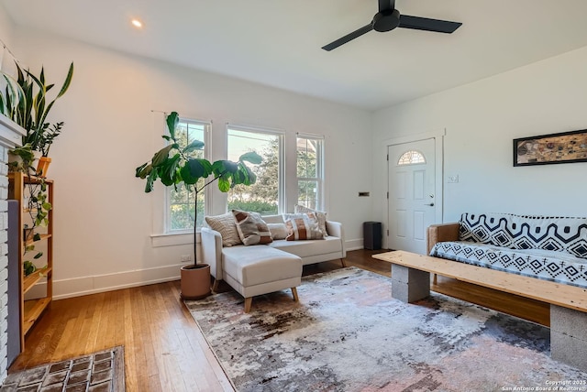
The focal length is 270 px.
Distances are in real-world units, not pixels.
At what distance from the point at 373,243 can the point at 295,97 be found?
2.94m

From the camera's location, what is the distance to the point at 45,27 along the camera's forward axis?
268cm

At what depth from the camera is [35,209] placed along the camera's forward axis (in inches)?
94.2

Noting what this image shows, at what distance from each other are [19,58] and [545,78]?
575 cm

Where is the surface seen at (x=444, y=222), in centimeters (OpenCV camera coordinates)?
(239, 41, 429)

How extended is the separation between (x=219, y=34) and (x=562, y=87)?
393 centimetres

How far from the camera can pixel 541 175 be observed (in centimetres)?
333

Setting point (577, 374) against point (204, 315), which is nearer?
point (577, 374)

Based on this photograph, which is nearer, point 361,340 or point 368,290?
point 361,340

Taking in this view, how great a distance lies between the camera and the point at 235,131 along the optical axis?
3.96 meters

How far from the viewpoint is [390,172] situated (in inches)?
201

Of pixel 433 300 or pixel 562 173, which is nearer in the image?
pixel 433 300

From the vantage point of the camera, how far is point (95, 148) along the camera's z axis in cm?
298

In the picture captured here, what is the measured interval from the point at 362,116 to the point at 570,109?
2914 mm

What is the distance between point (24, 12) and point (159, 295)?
2945 mm

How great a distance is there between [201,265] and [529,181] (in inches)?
162

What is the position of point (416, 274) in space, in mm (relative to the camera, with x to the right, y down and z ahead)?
(1218, 774, 2674)

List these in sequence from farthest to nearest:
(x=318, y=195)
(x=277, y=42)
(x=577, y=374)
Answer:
(x=318, y=195), (x=277, y=42), (x=577, y=374)

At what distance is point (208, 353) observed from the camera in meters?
1.85

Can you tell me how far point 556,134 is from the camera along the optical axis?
3199mm

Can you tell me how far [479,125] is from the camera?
12.7 ft

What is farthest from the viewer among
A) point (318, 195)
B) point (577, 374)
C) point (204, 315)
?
point (318, 195)

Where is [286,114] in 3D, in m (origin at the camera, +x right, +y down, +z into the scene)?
(-0.11, -1.31, 4.36)
